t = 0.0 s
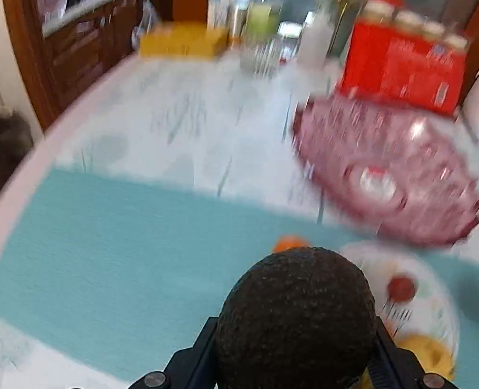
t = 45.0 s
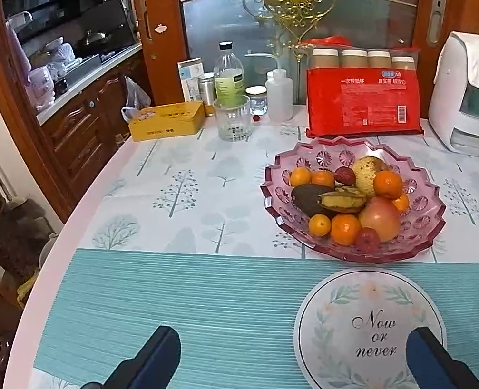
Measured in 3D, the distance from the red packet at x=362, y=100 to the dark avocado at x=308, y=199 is 0.314 m.
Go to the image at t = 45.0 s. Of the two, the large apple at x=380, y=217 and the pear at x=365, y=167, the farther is the pear.
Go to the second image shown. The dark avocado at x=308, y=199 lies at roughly 0.418 m from the camera.
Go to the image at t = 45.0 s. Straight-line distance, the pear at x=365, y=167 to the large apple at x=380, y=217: 0.099 m.
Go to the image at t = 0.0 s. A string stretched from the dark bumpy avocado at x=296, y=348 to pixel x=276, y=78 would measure 0.552 m.
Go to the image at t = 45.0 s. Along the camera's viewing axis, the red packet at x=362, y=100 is 0.578 m out.
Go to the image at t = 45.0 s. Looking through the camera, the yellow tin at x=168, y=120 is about 0.699 m away.
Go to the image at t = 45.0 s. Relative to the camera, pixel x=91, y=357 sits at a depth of 0.326 m.
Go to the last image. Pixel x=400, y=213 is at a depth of 0.405 m.
